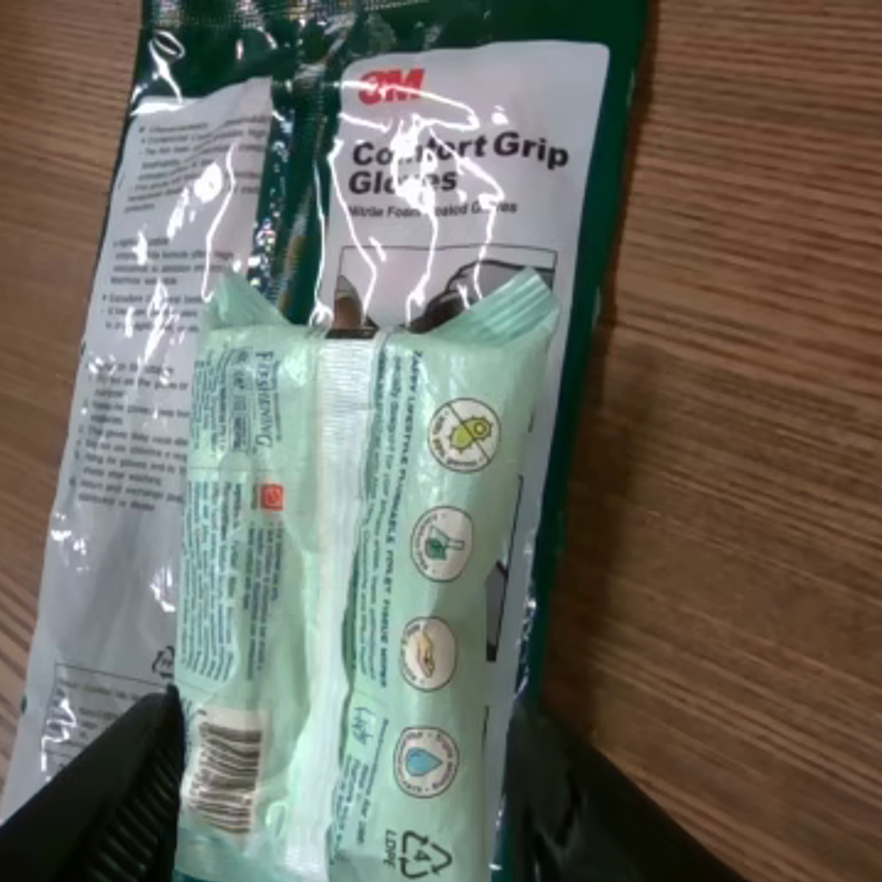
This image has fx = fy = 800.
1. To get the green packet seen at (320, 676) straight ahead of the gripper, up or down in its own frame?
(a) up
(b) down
b
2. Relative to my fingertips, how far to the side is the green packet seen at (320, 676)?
0.005 m to the left
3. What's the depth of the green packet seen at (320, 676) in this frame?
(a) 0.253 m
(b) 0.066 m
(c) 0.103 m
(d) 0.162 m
d
